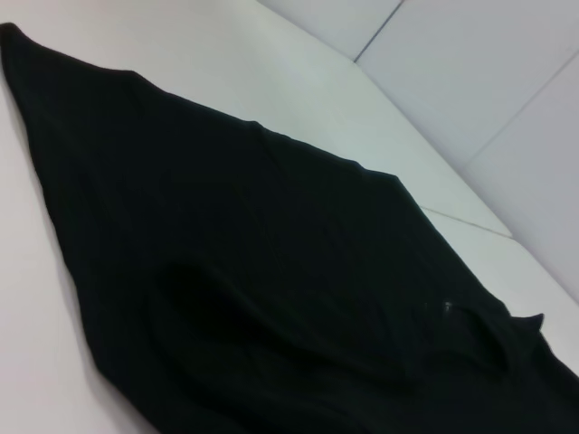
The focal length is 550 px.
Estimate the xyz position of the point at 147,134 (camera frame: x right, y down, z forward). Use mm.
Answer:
(-98, -63, 400)

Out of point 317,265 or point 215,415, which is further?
point 317,265

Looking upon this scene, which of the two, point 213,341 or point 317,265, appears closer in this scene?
point 213,341

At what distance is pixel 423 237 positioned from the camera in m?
0.630

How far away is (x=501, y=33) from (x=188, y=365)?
40.58 inches

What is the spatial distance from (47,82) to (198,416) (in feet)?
0.817

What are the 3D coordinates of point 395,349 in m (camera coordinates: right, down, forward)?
(0.081, 0.093, 0.399)

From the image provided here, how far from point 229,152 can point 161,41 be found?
0.603 ft

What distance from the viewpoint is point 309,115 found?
726mm

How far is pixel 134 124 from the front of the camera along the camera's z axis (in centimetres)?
39.9

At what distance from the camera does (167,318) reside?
275 mm

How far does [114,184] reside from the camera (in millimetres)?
328

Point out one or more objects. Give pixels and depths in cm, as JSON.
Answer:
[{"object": "black shirt", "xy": [272, 272], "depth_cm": 37.8}]

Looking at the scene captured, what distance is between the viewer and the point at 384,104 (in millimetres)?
1127

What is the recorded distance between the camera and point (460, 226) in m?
0.809

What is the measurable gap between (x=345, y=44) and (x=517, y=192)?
499mm

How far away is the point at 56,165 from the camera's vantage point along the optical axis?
0.315 metres

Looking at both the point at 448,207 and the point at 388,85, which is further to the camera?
the point at 388,85
